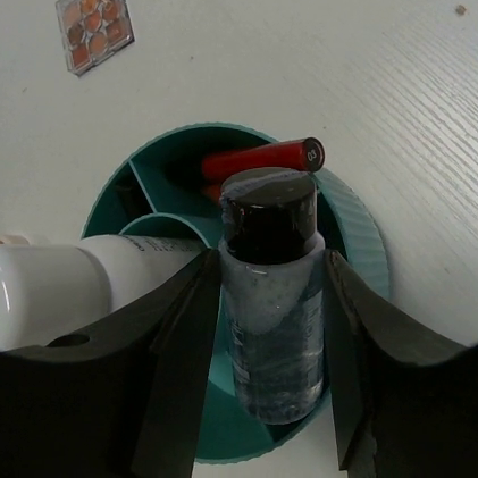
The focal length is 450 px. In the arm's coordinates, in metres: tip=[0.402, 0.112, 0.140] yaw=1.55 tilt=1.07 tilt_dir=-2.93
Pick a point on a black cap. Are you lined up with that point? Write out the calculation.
Black cap: at (269, 202)
Spot straight below the gripper: (272, 261)
Gap right in the picture ≈ 0.011 m
Gap up in the picture ≈ 0.015 m
Picture right, in the arm's axes = (cos(yaw), sin(yaw)) = (cos(1.55), sin(1.55)) = (0.021, 1.000)
Picture up, in the arm's axes = (-sin(yaw), cos(yaw)) = (-1.000, 0.021)
Move = gap right × picture right + gap up × picture up = 0.011 × (0.021, 1.000) + 0.015 × (-1.000, 0.021) = (-0.015, 0.011) m
Goal = tip + move = (0.402, 0.112) + (-0.015, 0.011) = (0.387, 0.123) m
Length of the move = √((-0.015)² + 0.011²) = 0.019 m
Lined up (within 0.02 m)? 0.019 < 0.02, so yes
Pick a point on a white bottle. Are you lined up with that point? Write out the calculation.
White bottle: at (7, 296)
Spot straight below the gripper: (272, 261)
Gap right in the picture ≈ -0.048 m
Gap up in the picture ≈ -0.011 m
Picture right, in the arm's axes = (cos(yaw), sin(yaw)) = (cos(1.55), sin(1.55)) = (0.021, 1.000)
Picture up, in the arm's axes = (-sin(yaw), cos(yaw)) = (-1.000, 0.021)
Move = gap right × picture right + gap up × picture up = -0.048 × (0.021, 1.000) + (-0.011) × (-1.000, 0.021) = (0.010, -0.048) m
Goal = tip + move = (0.402, 0.112) + (0.010, -0.048) = (0.412, 0.064) m
Length of the move = √(0.010² + (-0.048)²) = 0.049 m
Lined up (within 0.02 m)? 0.049 ≥ 0.02, so no
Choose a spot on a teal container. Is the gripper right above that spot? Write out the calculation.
Teal container: at (160, 199)
Spot straight below the gripper: (272, 261)
Gap right in the picture ≈ -0.075 m
Gap up in the picture ≈ 0.030 m
Picture right, in the arm's axes = (cos(yaw), sin(yaw)) = (cos(1.55), sin(1.55)) = (0.021, 1.000)
Picture up, in the arm's axes = (-sin(yaw), cos(yaw)) = (-1.000, 0.021)
Move = gap right × picture right + gap up × picture up = -0.075 × (0.021, 1.000) + 0.030 × (-1.000, 0.021) = (-0.032, -0.074) m
Goal = tip + move = (0.402, 0.112) + (-0.032, -0.074) = (0.370, 0.038) m
Length of the move = √((-0.032)² + (-0.074)²) = 0.081 m
Lined up (within 0.02 m)? 0.081 ≥ 0.02, so no
